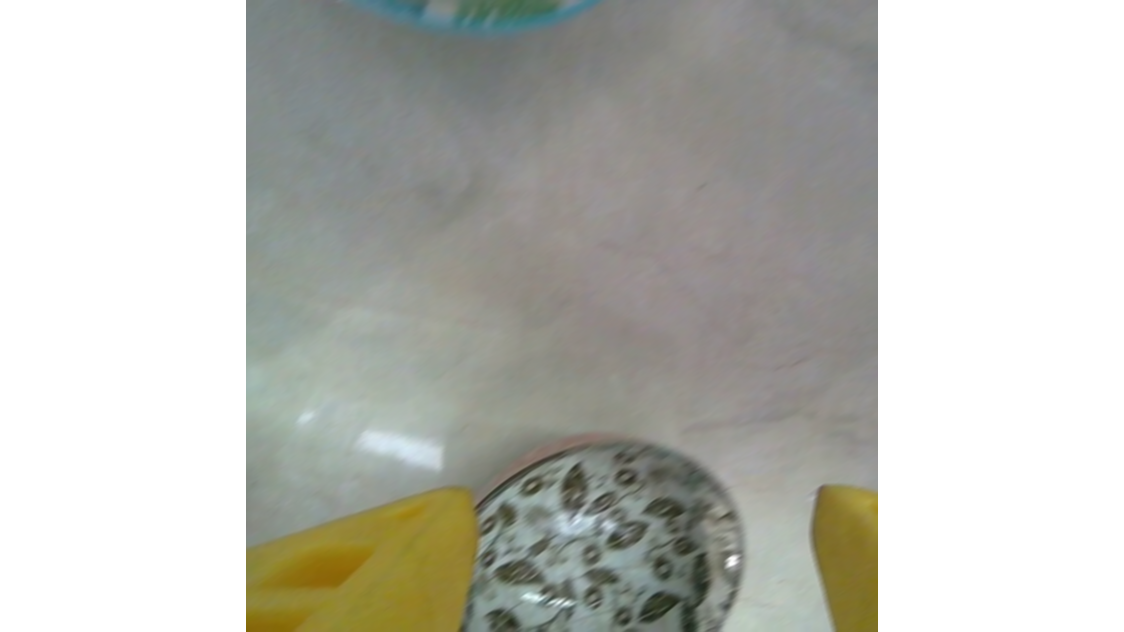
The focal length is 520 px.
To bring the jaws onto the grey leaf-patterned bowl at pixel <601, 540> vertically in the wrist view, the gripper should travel 12.7 centimetres down.
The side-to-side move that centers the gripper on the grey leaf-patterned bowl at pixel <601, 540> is 1.8 centimetres to the left.
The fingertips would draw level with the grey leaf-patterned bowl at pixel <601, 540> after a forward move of 10.3 centimetres.
